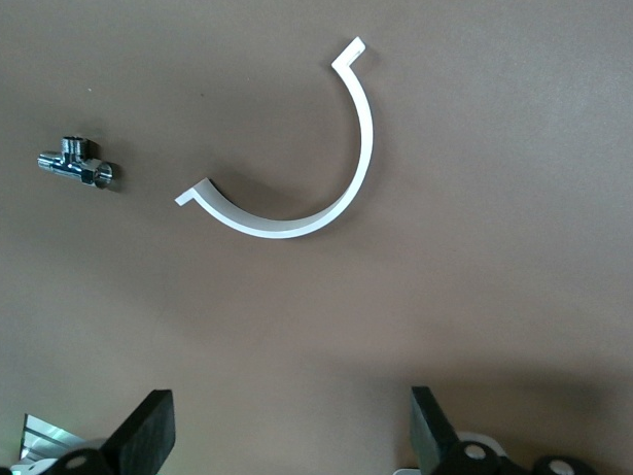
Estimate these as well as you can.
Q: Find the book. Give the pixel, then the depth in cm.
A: Not in this picture
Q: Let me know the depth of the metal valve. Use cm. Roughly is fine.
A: 35 cm
